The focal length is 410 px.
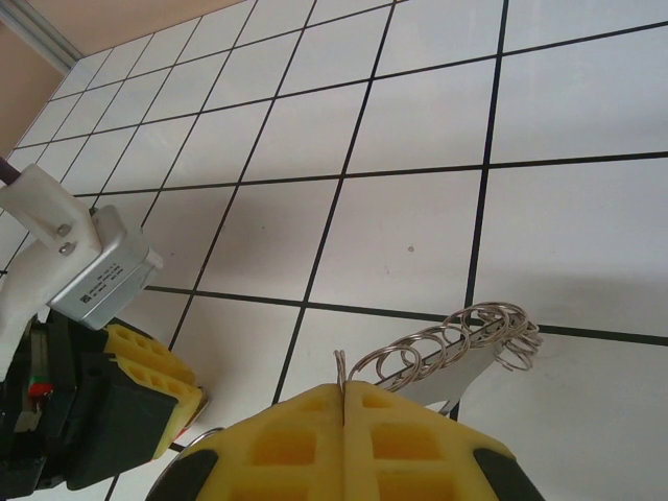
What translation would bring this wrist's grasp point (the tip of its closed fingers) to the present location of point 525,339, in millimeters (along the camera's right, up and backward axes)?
(89, -6, -101)

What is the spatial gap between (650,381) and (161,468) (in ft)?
0.857

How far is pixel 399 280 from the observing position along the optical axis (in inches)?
9.48

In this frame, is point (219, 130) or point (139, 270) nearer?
point (139, 270)

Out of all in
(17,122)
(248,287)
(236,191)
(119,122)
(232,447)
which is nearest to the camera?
(232,447)

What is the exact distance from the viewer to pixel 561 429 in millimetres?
174

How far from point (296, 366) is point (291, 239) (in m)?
0.092

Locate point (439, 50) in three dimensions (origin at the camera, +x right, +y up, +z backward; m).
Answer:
(0.084, 0.161, -0.322)

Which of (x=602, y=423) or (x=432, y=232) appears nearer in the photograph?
(x=602, y=423)

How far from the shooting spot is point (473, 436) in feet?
0.217

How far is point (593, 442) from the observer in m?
0.167

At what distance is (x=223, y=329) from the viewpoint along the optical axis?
0.920 ft

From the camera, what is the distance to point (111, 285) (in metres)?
0.167

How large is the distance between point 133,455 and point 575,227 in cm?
25.1

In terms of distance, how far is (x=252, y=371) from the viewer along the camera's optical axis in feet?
0.834

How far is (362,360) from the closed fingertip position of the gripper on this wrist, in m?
0.120

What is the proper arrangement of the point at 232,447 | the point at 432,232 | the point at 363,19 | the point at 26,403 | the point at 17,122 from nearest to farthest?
the point at 232,447, the point at 26,403, the point at 432,232, the point at 363,19, the point at 17,122

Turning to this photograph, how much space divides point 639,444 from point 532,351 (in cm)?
5.1

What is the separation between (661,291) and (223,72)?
0.445 m

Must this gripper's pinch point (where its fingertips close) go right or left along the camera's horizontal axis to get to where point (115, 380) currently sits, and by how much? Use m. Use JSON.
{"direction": "left", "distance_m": 0.100}

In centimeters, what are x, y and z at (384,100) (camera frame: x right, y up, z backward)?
(4.0, 12.1, -32.2)

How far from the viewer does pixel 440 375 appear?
17.5 cm

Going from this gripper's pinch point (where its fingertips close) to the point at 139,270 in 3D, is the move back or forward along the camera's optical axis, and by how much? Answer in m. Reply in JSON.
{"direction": "forward", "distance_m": 0.078}

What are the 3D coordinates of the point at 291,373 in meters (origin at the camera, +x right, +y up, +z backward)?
(-0.025, -0.069, -0.242)

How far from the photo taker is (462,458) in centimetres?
6.1

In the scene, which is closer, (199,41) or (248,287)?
(248,287)

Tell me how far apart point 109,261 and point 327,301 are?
0.129 meters
